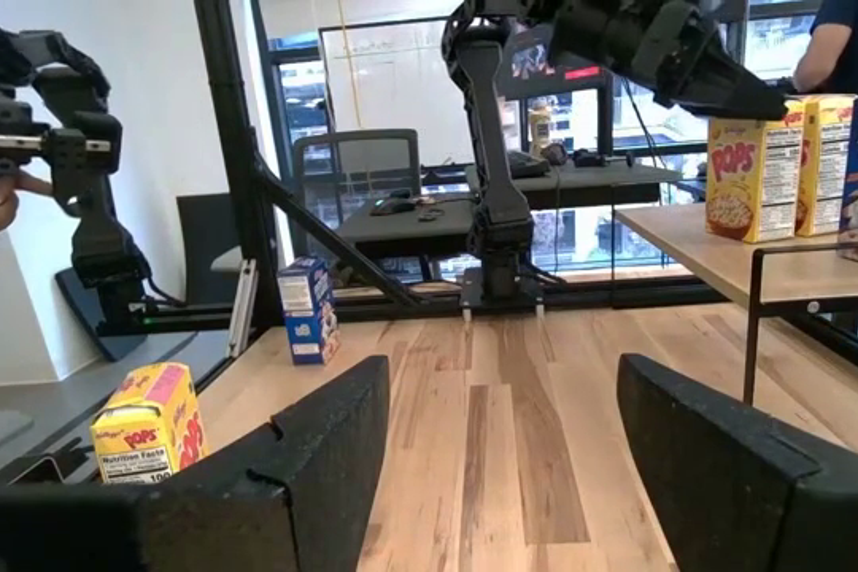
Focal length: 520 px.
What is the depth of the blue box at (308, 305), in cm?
65.7
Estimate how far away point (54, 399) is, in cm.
260.1
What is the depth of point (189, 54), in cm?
321.5
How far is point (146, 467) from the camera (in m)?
0.312
